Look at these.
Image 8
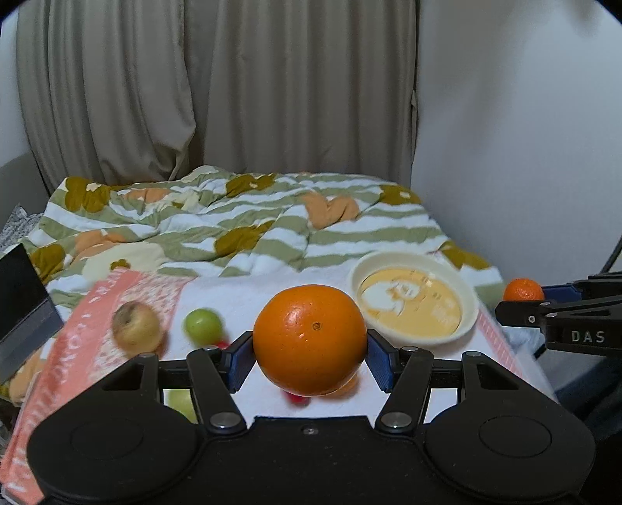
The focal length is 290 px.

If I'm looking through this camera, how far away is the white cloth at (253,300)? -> 42 cm
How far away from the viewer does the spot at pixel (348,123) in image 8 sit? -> 135 cm
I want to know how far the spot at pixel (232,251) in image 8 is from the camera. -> 83 cm
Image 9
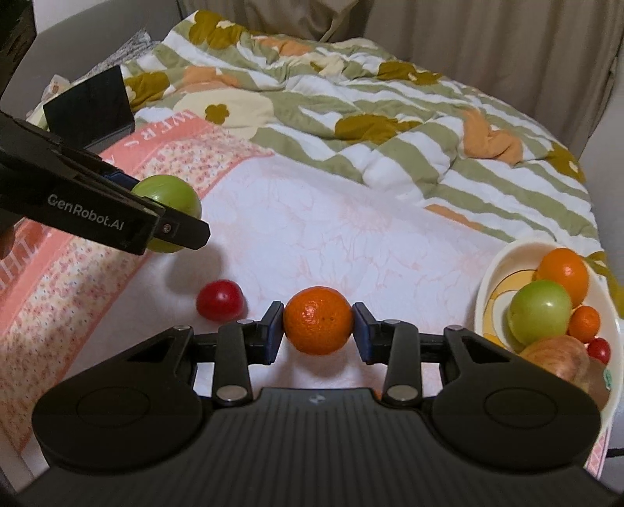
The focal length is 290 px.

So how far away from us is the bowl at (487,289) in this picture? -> 19 cm
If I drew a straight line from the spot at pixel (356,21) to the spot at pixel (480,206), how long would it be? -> 101 cm
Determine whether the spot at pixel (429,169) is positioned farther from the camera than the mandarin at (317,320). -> yes
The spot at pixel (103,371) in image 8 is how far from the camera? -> 30 cm
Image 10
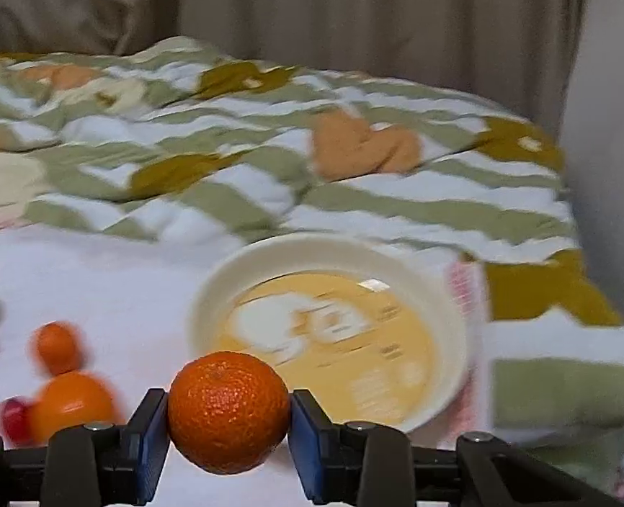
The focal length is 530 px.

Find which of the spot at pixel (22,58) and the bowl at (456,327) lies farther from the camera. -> the spot at pixel (22,58)
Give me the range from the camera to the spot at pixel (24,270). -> 44 cm
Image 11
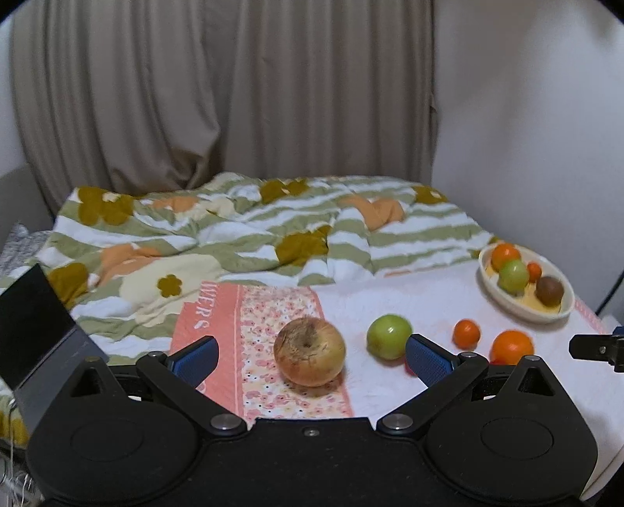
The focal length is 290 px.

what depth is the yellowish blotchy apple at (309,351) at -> 27 cm
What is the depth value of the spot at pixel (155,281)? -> 66 cm
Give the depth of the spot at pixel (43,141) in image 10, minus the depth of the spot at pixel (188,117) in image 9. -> 62 cm
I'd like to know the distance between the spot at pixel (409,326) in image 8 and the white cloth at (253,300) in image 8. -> 23 cm
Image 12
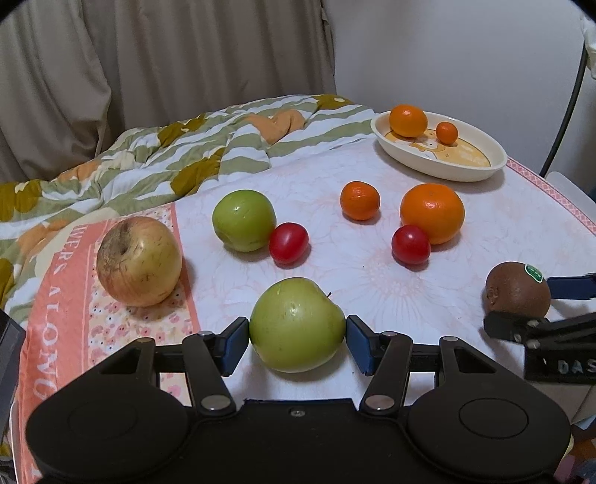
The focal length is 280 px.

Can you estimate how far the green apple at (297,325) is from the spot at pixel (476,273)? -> 17 cm
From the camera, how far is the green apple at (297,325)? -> 13 cm
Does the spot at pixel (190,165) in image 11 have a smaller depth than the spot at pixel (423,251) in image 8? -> no
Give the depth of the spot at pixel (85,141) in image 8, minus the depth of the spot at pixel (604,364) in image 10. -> 54 cm
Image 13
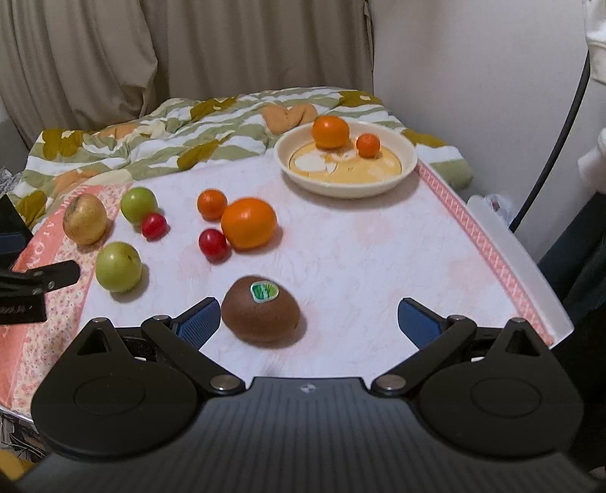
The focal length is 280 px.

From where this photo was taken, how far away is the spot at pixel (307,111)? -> 98 cm
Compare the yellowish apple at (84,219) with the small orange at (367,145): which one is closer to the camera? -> the yellowish apple
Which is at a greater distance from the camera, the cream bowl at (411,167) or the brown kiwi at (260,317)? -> the cream bowl
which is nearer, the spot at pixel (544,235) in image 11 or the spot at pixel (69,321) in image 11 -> the spot at pixel (69,321) in image 11
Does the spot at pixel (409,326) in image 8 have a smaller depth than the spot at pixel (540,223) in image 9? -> yes
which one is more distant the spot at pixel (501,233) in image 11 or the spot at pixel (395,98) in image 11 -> the spot at pixel (395,98) in image 11
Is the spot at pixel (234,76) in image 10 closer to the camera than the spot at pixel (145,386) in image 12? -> no
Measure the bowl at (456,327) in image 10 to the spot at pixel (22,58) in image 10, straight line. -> 147 cm
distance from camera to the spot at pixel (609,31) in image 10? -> 98 cm
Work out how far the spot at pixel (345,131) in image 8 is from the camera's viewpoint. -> 139 cm
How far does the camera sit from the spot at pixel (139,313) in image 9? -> 20 cm
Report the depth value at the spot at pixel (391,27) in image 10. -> 138 cm
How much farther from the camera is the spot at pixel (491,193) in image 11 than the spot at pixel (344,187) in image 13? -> 73 cm
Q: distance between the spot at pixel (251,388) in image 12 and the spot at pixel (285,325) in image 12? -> 6 cm
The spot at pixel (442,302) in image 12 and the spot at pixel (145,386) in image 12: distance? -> 19 cm
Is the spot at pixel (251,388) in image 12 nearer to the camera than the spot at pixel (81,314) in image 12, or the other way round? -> the spot at pixel (251,388) in image 12
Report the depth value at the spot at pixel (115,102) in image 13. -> 110 cm
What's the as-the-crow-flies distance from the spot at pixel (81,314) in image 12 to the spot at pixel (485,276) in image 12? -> 36 cm
